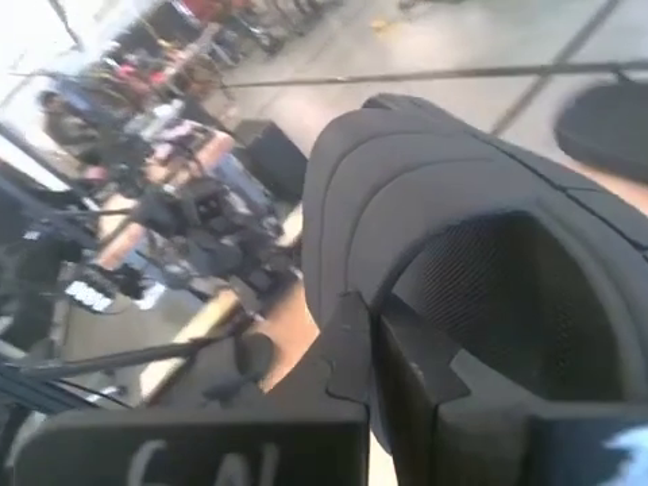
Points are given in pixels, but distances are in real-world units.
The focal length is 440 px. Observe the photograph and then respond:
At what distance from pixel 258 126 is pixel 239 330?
258.8 cm

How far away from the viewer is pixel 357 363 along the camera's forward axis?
68 mm

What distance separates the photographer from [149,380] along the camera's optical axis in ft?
2.986

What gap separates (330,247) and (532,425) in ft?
0.335

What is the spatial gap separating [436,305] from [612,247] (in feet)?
0.161

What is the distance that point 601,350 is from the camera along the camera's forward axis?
0.308 ft

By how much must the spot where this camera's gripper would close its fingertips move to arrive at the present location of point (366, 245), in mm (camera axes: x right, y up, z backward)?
(-2, 18, -5)

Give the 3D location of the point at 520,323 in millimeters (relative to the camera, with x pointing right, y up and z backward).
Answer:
(53, -22, -117)

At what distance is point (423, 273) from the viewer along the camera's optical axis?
0.129 meters

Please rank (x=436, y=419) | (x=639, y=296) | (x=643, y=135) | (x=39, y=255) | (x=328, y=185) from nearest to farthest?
(x=436, y=419) → (x=639, y=296) → (x=328, y=185) → (x=643, y=135) → (x=39, y=255)

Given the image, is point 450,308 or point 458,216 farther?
point 450,308

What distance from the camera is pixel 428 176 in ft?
0.378

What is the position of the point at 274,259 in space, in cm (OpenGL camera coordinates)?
(-9.2, -3.2, -82.4)

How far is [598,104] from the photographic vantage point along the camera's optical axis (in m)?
0.345

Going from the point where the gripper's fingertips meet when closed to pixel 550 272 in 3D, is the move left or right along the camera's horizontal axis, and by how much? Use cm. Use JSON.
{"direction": "right", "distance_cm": 4.3}

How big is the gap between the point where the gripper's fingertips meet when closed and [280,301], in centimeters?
70.9

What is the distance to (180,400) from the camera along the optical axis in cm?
77.5

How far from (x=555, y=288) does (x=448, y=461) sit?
0.217 feet

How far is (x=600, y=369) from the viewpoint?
9.5 centimetres

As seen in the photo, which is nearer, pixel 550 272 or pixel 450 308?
pixel 550 272

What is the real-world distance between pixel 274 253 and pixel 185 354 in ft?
0.801

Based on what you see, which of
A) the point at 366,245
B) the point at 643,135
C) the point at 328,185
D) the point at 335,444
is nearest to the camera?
the point at 335,444

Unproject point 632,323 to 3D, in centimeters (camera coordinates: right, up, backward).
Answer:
(6.4, -1.7, -8.9)

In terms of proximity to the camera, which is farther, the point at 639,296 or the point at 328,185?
the point at 328,185

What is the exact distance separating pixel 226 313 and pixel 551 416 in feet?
2.923

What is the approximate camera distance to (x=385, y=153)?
0.133 m

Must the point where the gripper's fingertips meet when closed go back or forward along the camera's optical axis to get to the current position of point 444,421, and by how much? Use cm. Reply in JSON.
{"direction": "back", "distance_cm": 5.2}
